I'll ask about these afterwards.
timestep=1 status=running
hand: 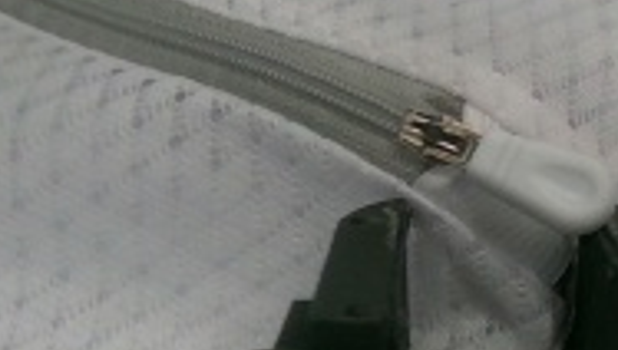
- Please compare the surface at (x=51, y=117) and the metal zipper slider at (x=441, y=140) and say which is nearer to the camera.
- the metal zipper slider at (x=441, y=140)
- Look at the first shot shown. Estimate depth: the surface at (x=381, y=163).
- 4.4 inches
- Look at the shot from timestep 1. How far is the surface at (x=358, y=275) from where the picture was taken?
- 3.3 inches
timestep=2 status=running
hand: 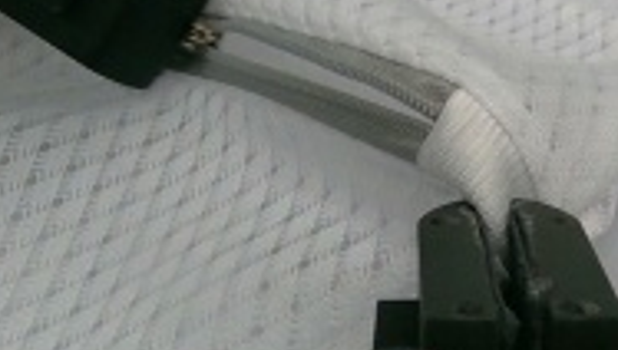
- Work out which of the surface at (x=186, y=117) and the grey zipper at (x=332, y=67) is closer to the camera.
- the grey zipper at (x=332, y=67)
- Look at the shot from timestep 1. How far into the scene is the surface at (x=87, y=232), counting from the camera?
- 5.2 inches
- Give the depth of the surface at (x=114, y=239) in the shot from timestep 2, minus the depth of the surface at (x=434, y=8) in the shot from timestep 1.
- 1.3 inches
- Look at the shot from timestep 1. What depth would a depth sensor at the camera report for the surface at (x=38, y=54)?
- 6.2 inches
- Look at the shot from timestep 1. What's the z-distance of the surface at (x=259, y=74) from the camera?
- 5.2 inches
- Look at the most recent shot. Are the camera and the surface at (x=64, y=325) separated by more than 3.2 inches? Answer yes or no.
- yes
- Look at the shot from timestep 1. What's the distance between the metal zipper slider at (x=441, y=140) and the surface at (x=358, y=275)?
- 1.1 inches
